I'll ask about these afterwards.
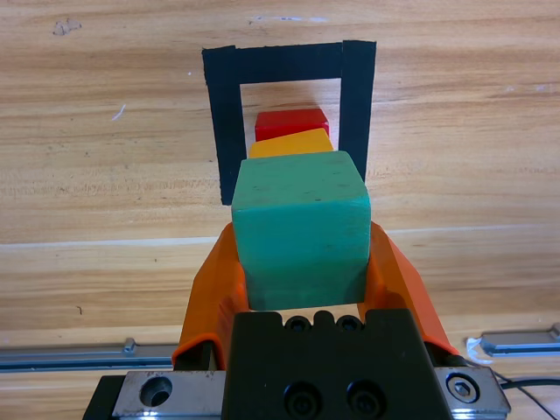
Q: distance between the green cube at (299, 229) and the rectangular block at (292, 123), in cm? 10.0 cm.
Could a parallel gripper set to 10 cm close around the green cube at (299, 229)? Yes.
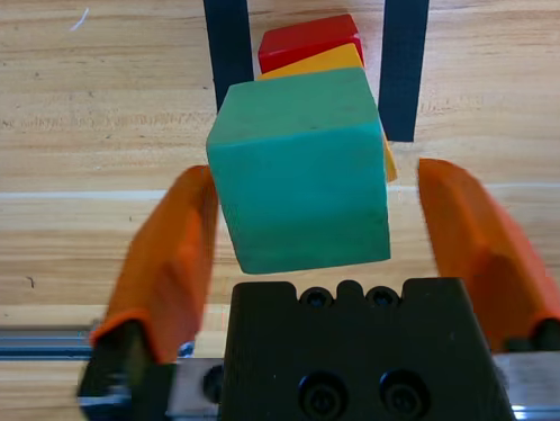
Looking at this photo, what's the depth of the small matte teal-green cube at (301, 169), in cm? 10.9 cm.
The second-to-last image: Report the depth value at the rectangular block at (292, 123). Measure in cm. 18.9 cm.
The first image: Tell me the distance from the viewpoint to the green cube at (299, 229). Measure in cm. 10.6 cm.
